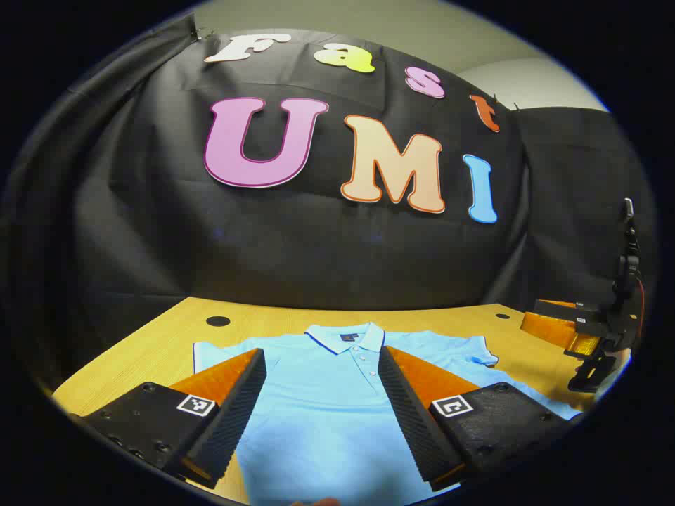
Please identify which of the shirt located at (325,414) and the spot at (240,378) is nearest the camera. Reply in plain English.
Comparing the shirt located at (325,414) with the spot at (240,378), the nearer to the camera is the spot at (240,378).
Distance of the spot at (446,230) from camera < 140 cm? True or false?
true
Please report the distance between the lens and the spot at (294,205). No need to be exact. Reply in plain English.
Relative to the camera, the spot at (294,205) sits at a depth of 54 cm.
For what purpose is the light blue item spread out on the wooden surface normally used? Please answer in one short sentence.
It is normally worn as clothing on the upper body.
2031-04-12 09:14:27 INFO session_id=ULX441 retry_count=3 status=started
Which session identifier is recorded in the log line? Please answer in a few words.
Session ID ULX441
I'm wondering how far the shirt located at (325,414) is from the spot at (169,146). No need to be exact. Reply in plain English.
The spot at (169,146) and the shirt located at (325,414) sit about 75 cm from each other.
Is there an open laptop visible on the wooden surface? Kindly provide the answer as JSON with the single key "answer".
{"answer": "no"}
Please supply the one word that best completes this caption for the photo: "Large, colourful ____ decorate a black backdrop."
Letters
